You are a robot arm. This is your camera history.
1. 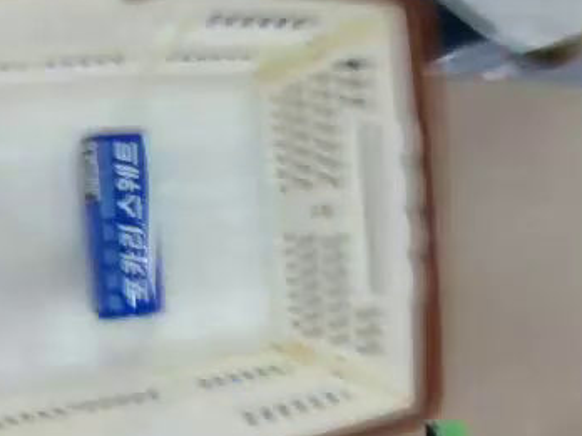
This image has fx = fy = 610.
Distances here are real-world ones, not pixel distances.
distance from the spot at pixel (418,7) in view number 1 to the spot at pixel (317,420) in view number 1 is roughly two hundred forty-one millimetres
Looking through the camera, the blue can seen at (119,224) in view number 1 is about four hundred thirteen millimetres away.
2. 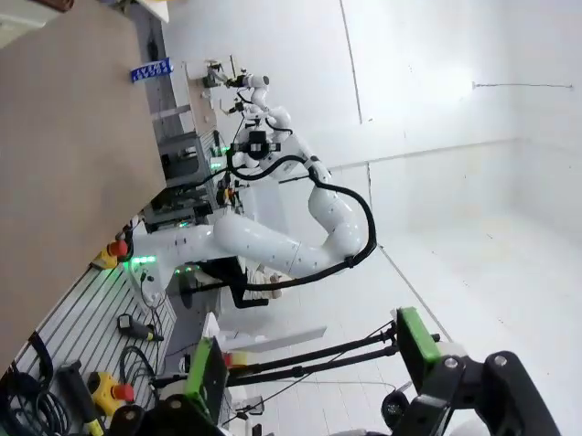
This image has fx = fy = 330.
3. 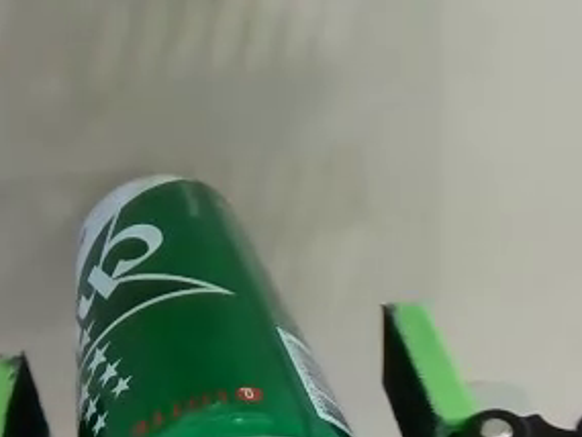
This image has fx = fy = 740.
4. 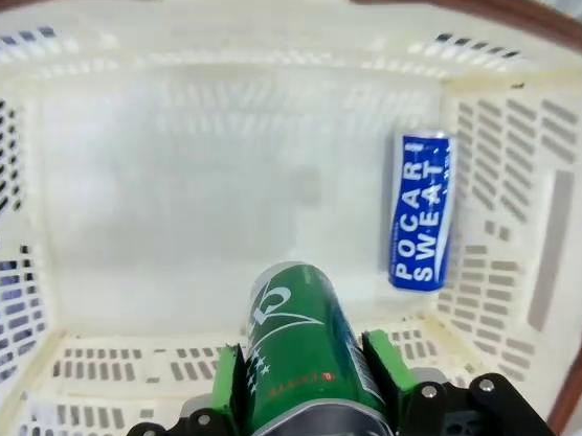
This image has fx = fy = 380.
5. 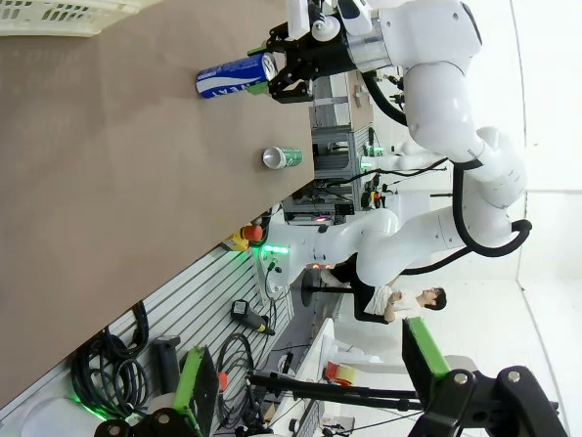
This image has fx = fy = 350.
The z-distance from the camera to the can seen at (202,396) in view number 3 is one hundred thirteen millimetres.
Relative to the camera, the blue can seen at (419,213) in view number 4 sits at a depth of two hundred eighty-eight millimetres.
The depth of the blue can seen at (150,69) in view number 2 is eight hundred sixty-eight millimetres.
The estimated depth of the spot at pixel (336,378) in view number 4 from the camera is one hundred four millimetres.
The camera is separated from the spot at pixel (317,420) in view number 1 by three hundred twenty-six millimetres.
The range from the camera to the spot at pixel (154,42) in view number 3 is two hundred ten millimetres.
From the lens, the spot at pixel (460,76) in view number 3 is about two hundred forty-one millimetres away.
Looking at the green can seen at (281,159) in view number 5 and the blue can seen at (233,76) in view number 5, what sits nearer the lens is the blue can.
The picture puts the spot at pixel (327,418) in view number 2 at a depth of two thousand one hundred sixty-two millimetres.
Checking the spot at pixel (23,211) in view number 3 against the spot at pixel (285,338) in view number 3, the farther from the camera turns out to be the spot at pixel (23,211) in view number 3.
